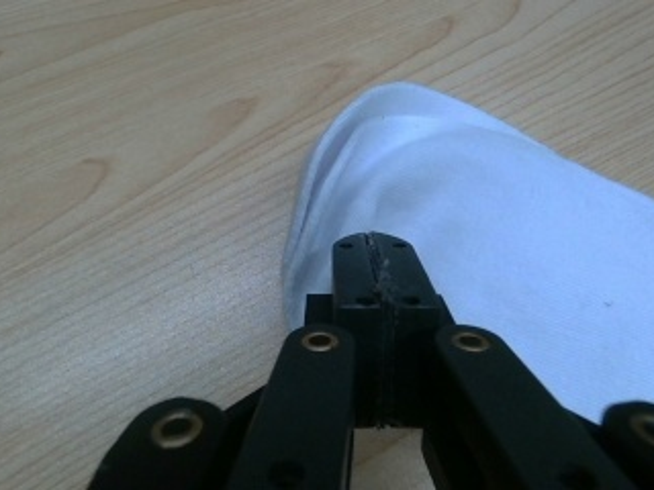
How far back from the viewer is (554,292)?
10.3cm

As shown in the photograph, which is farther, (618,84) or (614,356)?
(618,84)

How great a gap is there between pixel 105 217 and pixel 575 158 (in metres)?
0.147

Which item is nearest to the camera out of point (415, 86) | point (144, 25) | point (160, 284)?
point (160, 284)

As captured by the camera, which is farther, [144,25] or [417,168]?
[144,25]

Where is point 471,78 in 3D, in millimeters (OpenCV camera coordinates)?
(51, -59, 156)

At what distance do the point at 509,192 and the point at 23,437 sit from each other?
13.4 centimetres

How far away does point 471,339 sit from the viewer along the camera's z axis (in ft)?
0.231

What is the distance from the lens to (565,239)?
0.115 m

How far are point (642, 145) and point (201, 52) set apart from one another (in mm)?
154

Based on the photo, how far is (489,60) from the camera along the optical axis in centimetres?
16.0

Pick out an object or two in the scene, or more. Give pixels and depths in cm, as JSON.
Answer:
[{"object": "toe fabric", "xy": [524, 223], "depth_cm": 11.2}]

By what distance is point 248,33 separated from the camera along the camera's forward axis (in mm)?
162

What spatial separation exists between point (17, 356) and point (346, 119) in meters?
0.110

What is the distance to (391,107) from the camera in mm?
136

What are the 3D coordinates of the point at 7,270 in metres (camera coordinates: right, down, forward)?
(-0.088, 0.007, 0.121)

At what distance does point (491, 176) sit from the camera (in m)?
0.119

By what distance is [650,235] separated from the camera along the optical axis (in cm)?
12.7
